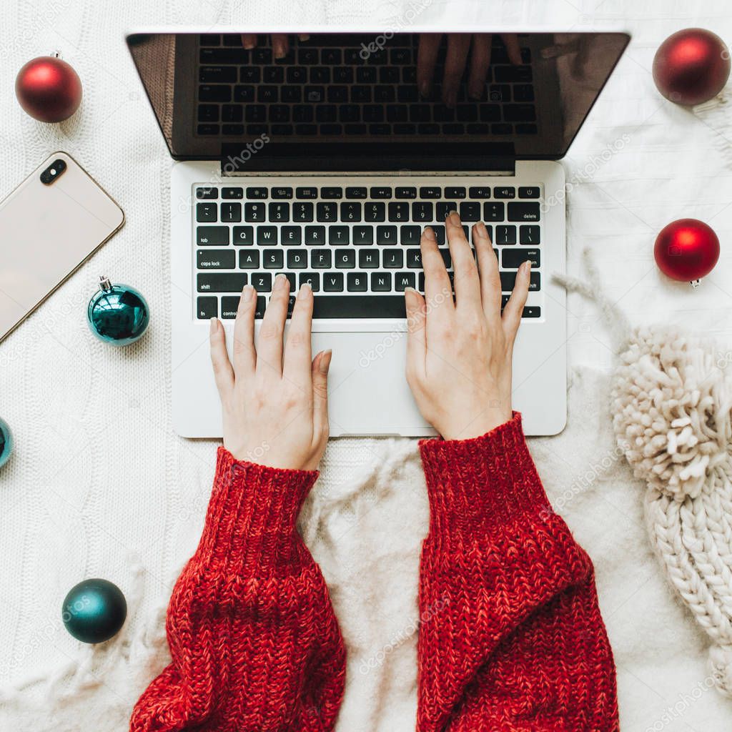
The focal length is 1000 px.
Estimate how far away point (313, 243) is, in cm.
80.5
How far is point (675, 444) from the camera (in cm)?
80.1
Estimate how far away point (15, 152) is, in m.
0.837
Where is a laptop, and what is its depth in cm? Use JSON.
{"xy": [364, 196], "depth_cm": 80.8}
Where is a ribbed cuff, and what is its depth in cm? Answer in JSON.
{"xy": [481, 482], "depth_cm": 80.3}
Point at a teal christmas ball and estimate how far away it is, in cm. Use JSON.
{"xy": [117, 313], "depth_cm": 79.4}
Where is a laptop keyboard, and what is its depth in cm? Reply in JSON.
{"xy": [347, 242], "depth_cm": 80.6}
